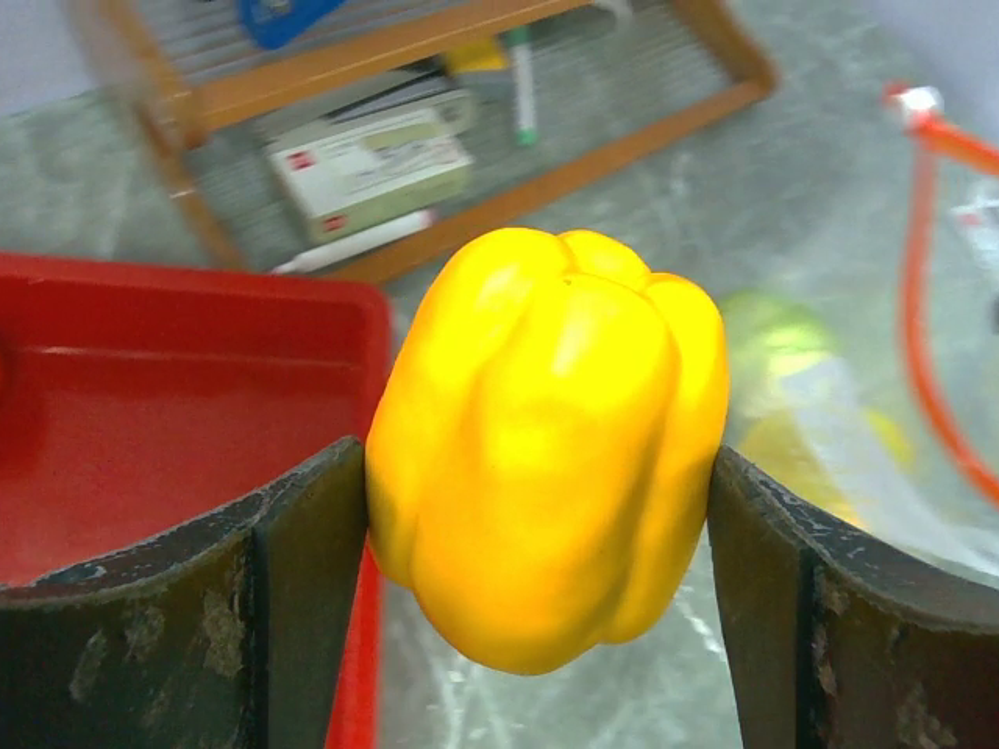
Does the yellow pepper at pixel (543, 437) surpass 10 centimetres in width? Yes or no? No.
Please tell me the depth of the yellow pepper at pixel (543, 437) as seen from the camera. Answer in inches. 4.3 inches.
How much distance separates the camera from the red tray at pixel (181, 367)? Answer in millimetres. 396 millimetres.
